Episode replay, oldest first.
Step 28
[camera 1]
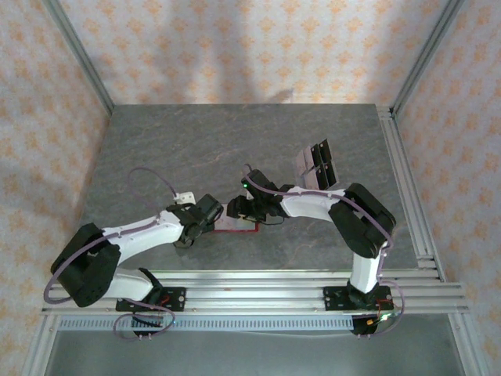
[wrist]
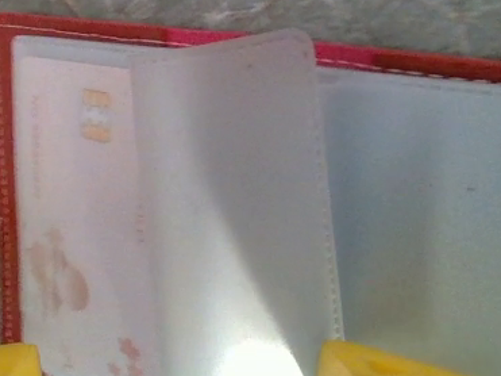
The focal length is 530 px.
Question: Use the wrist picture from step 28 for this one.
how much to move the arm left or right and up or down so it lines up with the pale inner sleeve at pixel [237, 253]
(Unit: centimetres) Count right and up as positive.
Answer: [+1.1, +1.6]

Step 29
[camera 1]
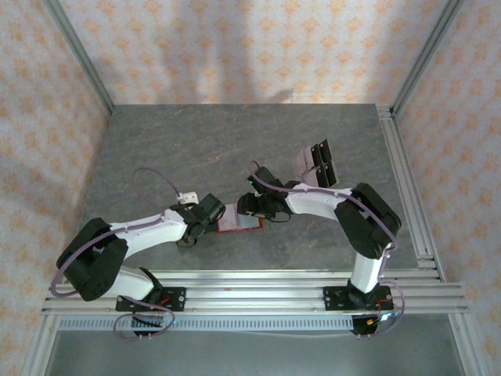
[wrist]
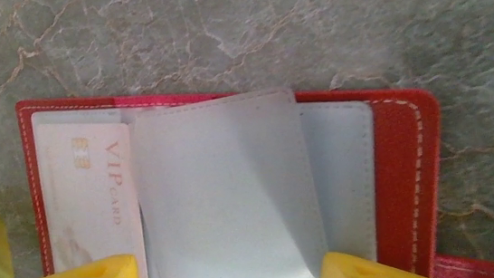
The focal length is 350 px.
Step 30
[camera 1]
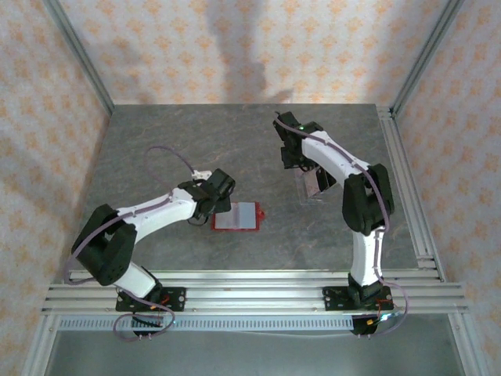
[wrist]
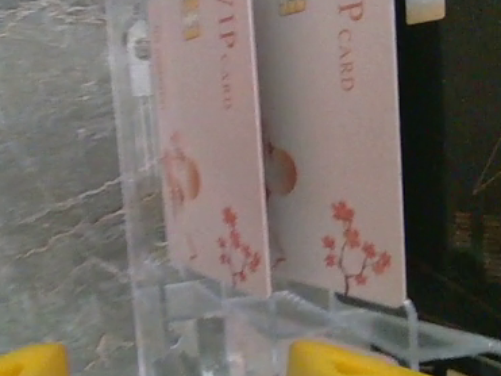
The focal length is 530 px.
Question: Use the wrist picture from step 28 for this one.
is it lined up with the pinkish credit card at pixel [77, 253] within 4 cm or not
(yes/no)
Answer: yes

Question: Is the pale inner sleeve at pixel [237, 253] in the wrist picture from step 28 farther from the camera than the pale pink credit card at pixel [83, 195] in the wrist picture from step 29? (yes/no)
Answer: no

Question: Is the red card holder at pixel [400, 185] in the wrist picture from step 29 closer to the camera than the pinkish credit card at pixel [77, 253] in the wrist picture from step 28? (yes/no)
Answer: yes

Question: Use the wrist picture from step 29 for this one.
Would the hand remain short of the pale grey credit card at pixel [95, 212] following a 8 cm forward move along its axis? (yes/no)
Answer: no

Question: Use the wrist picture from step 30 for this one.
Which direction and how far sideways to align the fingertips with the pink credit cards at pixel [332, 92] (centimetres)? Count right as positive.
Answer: +3.7

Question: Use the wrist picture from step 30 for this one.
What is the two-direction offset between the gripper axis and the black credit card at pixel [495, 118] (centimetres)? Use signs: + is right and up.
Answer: [+6.6, +3.4]

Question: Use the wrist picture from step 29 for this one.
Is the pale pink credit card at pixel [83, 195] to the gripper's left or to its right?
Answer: left

